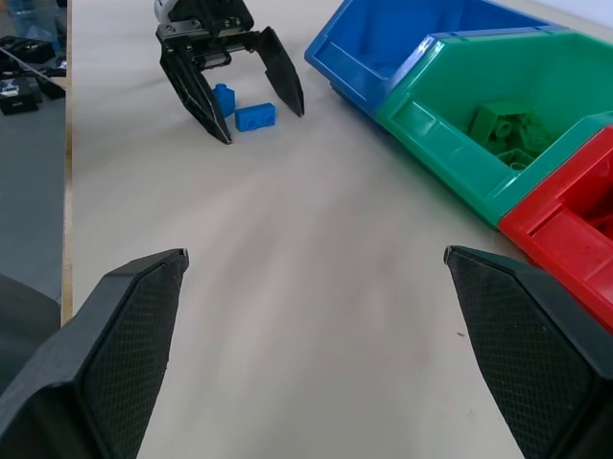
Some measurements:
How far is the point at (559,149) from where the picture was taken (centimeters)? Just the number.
18.9
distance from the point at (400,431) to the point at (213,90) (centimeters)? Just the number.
25.9
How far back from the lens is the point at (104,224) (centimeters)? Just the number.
21.0
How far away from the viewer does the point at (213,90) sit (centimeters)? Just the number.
29.1
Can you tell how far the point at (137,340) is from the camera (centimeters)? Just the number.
7.0
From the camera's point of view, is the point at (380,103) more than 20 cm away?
yes
